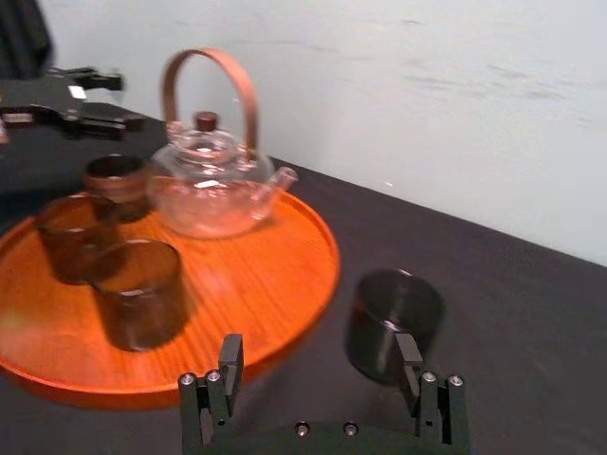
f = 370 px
[request] the depth at pixel (459, 38) (inches)? Answer in JSON.
[reply] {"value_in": 16.9}
[request] What's the distance from my viewpoint to pixel (384, 367) (inches)? Answer in JSON.
[reply] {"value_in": 10.5}
[request] i need the depth for pixel (554, 367)
I need it in inches. Answer in JSON.
[reply] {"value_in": 11.8}
[request] How far would I have to move to get from pixel (358, 253) to pixel (384, 367) in a straight line (inches)? Answer in JSON.
[reply] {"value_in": 6.6}
[request] Depth check: is pixel (358, 253) in front of pixel (326, 17) from the camera's point of view? Answer in JSON.
[reply] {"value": true}
[request] Which one's further back, pixel (507, 143) or pixel (46, 263)? Answer in JSON.
[reply] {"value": "pixel (507, 143)"}
[request] How far is it from pixel (554, 367) over to pixel (459, 38) (inches)? Answer in JSON.
[reply] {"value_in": 14.2}
